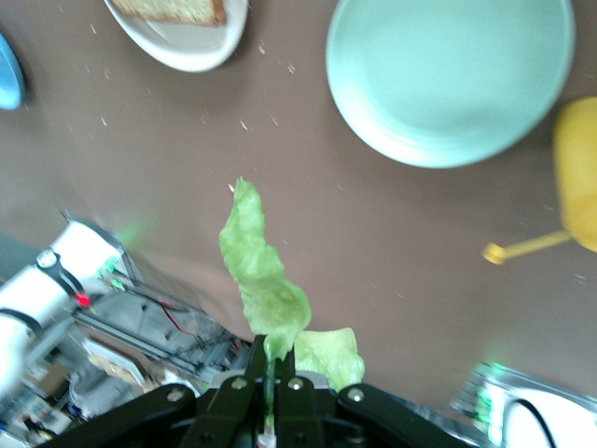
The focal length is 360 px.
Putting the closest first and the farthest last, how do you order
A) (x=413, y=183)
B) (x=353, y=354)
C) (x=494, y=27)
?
(x=353, y=354) < (x=494, y=27) < (x=413, y=183)

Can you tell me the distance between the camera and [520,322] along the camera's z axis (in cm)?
51.1

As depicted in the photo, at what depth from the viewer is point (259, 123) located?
1.540ft

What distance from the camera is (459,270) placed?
494 mm

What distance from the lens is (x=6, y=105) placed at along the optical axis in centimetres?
64.1

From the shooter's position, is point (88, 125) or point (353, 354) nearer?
point (353, 354)

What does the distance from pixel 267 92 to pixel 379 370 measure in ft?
2.022

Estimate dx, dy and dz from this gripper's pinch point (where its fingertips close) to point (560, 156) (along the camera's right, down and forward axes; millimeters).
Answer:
(223, -117, 130)

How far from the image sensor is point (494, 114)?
335mm

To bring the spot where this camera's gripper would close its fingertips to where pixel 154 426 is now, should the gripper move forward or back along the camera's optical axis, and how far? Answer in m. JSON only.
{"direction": "back", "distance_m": 0.065}

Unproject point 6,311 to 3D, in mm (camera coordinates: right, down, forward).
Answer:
(-614, 179, 747)

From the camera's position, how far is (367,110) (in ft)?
1.249

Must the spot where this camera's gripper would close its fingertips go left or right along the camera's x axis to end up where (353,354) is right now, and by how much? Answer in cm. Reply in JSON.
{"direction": "right", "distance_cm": 3.4}

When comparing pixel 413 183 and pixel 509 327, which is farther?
pixel 509 327

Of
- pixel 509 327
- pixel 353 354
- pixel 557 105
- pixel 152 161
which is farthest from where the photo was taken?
pixel 152 161

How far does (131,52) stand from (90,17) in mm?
65

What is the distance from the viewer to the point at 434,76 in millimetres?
339

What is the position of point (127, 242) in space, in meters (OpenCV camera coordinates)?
(-0.426, 0.041, 0.881)

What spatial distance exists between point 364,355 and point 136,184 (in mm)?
574

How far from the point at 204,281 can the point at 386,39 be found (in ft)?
2.183

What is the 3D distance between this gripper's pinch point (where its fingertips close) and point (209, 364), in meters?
1.535

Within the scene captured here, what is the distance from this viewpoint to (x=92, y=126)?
62.5cm

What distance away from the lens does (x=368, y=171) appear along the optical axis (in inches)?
17.63

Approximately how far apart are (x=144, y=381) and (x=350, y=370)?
76.72 inches

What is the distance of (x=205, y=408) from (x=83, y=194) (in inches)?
33.50

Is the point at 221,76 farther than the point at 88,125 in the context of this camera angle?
No

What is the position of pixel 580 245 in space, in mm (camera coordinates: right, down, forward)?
(308, 22, 394)
